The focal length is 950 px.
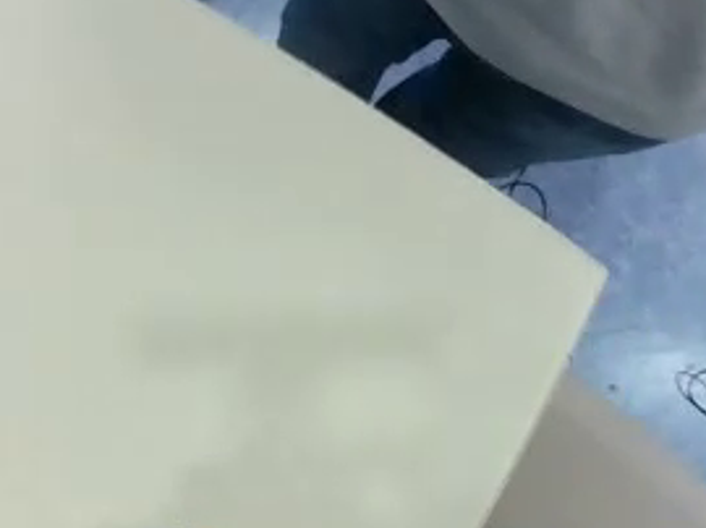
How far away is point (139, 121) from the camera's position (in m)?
0.262

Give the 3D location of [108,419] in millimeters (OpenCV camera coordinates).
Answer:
(-67, 42, 250)

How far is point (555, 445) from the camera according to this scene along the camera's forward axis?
0.417m

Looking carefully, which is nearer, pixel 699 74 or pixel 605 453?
pixel 605 453

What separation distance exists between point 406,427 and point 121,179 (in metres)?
0.108

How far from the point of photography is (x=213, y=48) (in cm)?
27.0

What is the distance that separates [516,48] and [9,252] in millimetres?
403

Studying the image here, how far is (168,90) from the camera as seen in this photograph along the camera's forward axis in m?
0.265

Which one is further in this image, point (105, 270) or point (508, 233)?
point (508, 233)

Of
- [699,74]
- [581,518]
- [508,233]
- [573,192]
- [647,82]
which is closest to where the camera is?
[508,233]

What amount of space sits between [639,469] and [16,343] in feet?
0.988

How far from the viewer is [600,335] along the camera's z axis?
1423 mm

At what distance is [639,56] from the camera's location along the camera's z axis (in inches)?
19.22

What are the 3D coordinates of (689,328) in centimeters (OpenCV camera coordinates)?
(54.7, 9.4, 146.9)

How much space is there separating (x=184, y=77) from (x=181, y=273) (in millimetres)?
57

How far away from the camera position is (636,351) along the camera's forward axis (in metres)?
1.437

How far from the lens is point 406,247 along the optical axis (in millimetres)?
277

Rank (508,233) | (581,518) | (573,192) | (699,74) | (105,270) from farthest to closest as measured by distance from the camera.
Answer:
(573,192)
(699,74)
(581,518)
(508,233)
(105,270)

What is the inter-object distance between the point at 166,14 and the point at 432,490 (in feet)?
0.523

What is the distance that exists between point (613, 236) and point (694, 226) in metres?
0.163

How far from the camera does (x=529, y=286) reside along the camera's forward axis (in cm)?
28.6

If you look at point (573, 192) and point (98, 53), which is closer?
point (98, 53)

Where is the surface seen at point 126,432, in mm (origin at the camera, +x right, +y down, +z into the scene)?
(-62, 46, 251)
